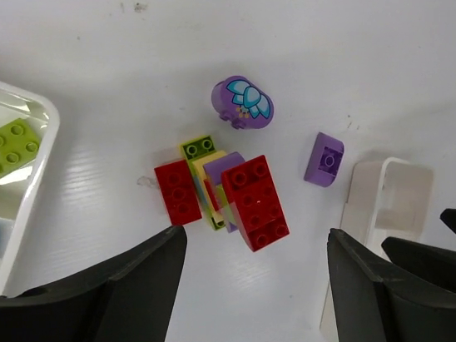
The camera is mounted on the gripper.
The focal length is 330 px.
is a 0.5 inches opening between the fingers wide enough for the red lego @ x=174, y=175? no
Would a person carrying the lime green lego @ x=18, y=140 over to the red lego @ x=174, y=175 have to move it toward the right or the left side of the photo? right
